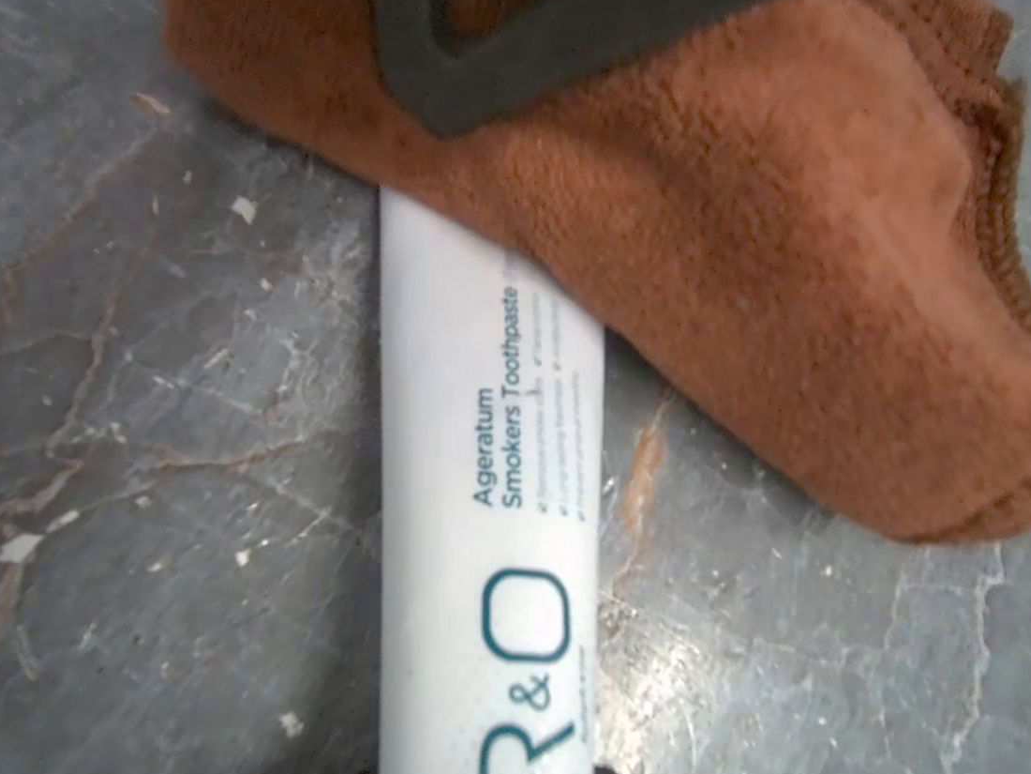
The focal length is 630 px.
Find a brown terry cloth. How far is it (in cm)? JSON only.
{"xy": [758, 192], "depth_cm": 9.2}
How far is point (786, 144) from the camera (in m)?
0.090
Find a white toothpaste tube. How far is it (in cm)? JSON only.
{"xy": [489, 345], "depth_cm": 9.7}
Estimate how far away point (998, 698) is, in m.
0.134
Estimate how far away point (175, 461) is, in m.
0.103
